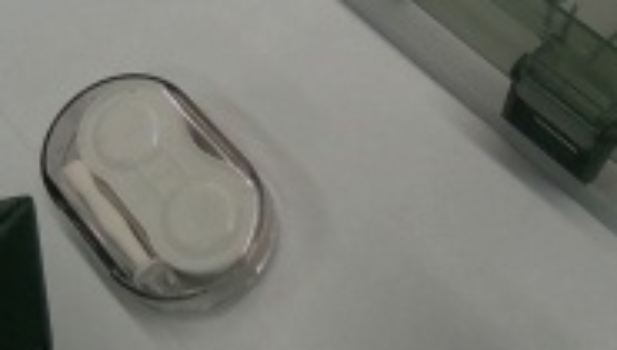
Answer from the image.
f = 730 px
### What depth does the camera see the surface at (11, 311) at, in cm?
about 8.2 cm

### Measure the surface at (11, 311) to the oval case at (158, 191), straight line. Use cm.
about 8.9 cm

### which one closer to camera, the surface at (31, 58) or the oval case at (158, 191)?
the oval case at (158, 191)

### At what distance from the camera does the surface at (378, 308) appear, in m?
about 0.169 m

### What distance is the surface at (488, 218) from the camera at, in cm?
about 17.3 cm

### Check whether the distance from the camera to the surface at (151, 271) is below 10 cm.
no

